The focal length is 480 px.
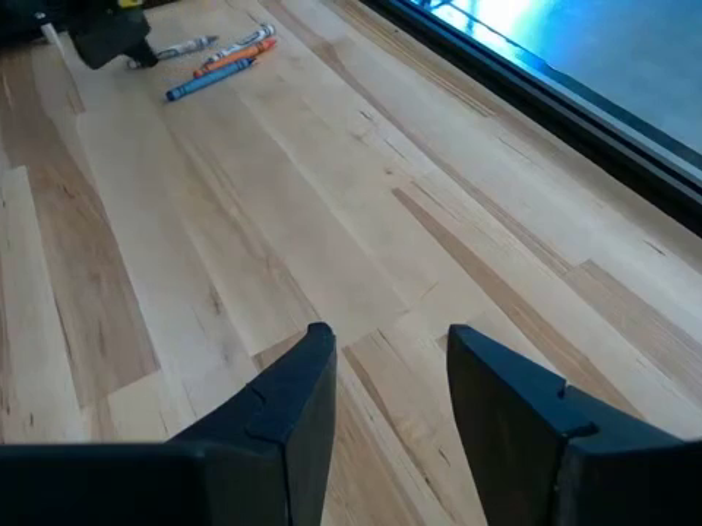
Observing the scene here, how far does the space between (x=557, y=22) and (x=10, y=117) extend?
247.5 centimetres

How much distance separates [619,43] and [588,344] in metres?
2.399

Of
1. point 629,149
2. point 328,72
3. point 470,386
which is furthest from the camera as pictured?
point 328,72

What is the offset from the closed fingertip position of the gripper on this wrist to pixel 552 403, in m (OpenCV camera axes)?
(0.017, 0.002, -0.042)

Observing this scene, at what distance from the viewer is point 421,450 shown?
0.729 feet

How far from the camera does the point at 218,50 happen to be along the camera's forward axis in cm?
46.7

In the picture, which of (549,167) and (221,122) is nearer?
(549,167)

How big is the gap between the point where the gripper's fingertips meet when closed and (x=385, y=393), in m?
0.141

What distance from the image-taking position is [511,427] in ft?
0.237

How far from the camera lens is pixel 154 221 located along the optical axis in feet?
1.064

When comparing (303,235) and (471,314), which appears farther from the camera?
(303,235)

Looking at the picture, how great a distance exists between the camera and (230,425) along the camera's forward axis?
61 millimetres

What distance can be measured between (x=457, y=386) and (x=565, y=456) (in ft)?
0.127

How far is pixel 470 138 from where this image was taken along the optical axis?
0.364 m

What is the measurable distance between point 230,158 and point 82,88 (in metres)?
0.190

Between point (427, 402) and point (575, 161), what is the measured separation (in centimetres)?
21.8

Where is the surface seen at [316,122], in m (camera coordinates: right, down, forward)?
(-0.028, -0.115, 0.386)

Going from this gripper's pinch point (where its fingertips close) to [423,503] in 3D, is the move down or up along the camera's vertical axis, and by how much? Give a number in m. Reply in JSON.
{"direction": "down", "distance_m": 0.088}

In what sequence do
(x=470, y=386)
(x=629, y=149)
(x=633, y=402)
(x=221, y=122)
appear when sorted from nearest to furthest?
(x=470, y=386), (x=633, y=402), (x=629, y=149), (x=221, y=122)

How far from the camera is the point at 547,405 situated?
0.067 metres

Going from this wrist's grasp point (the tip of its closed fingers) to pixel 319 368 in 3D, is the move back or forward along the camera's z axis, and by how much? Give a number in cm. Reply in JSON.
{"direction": "back", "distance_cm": 3.0}

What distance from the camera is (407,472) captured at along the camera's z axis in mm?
217

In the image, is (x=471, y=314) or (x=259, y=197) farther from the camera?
(x=259, y=197)

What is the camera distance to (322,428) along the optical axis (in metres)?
0.079

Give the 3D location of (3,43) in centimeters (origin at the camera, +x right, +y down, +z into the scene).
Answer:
(-35.6, -22.6, 48.3)

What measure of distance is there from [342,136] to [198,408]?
0.229m

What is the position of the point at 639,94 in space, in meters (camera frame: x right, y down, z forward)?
(1.156, -0.676, 1.869)
